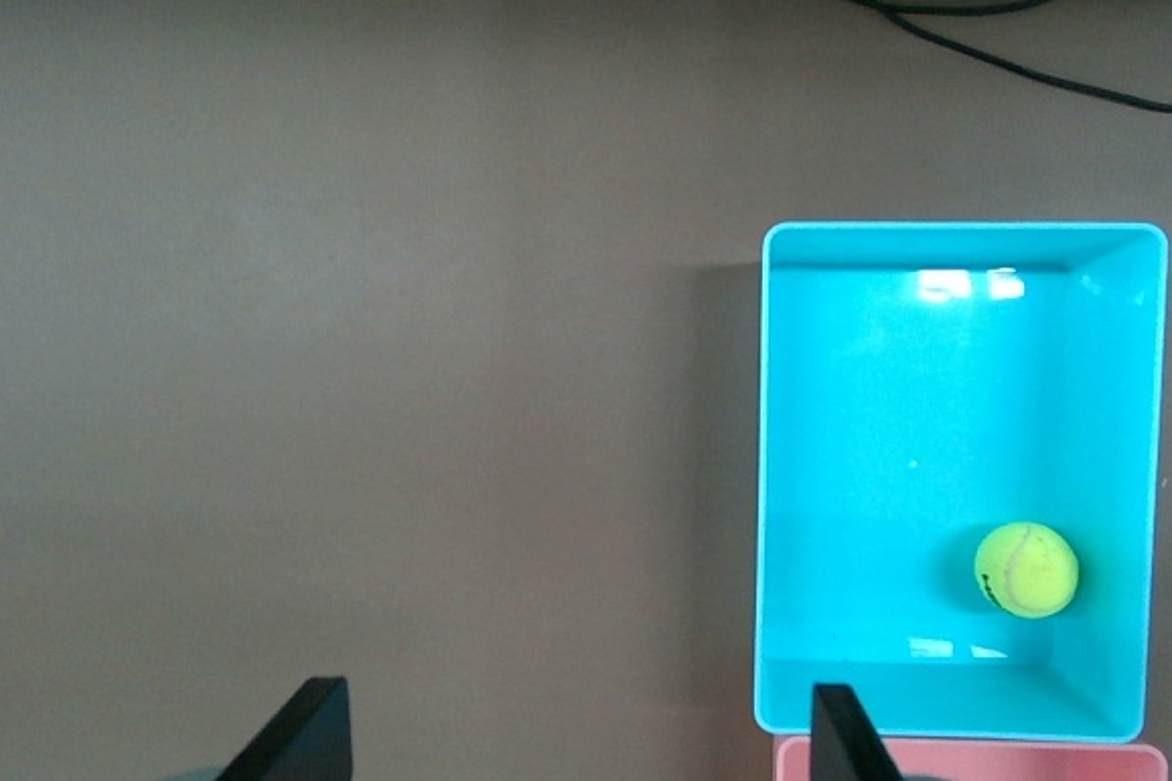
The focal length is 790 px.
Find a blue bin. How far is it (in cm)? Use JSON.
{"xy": [962, 372], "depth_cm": 57.8}
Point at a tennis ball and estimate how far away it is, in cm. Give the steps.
Pixel: (1029, 573)
Opposite edges: (1027, 522), (1027, 617)
Apparent size = 617 - 522 = 95 px
Physical size ≈ 6.5 cm
Depth = focal length * physical size / apparent size = 790 * 6.5 / 95 = 54.1 cm
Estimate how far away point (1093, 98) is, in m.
0.562
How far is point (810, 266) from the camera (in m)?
0.578
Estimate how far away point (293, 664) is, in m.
0.618
